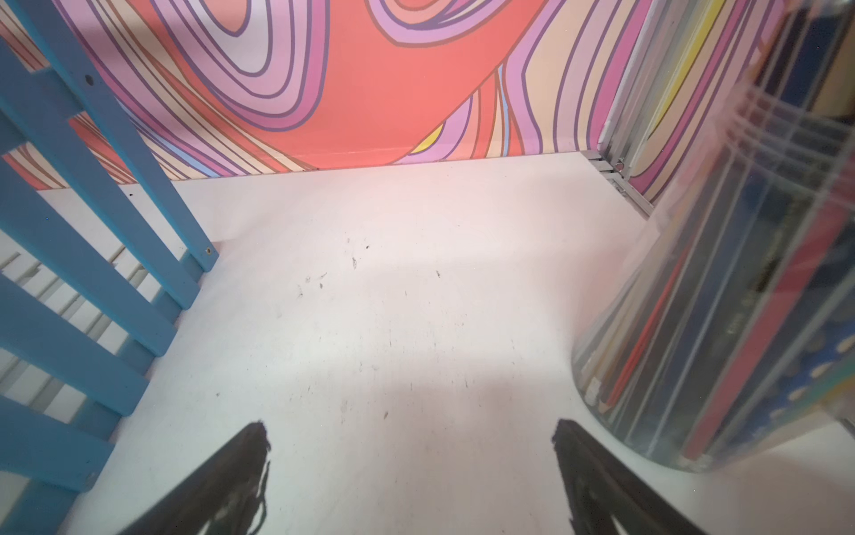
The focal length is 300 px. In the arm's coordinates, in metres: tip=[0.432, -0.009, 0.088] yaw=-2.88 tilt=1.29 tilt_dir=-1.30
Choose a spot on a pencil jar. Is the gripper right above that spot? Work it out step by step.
Pencil jar: at (717, 351)
Going straight down, the gripper lands at: (421, 501)
Error right in the picture ≈ 0.117 m
Error up in the picture ≈ 0.032 m
Picture right, in the arm's axes = (cos(yaw), sin(yaw)) = (cos(-2.88), sin(-2.88)) = (-0.966, -0.259)
Picture up, in the arm's axes = (-sin(yaw), cos(yaw)) = (0.259, -0.966)
Move = error right × picture right + error up × picture up = 0.117 × (-0.966, -0.259) + 0.032 × (0.259, -0.966) = (-0.105, -0.061) m
New position = tip + move = (0.432, -0.009) + (-0.105, -0.061) = (0.327, -0.070) m
Length of the move = √((-0.105)² + (-0.061)²) = 0.121 m
Lined up (within 0.02 m)? 0.121 ≥ 0.02, so no
